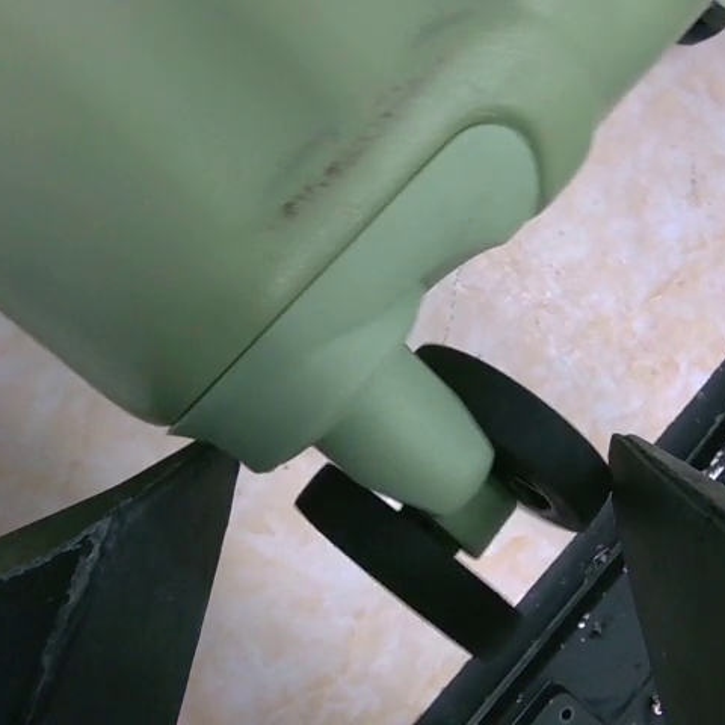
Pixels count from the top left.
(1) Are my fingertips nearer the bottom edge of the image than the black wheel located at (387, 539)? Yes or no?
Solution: no
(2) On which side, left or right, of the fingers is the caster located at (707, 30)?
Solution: right
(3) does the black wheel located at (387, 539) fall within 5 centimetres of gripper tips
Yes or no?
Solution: yes
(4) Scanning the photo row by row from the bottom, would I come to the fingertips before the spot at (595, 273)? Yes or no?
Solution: yes
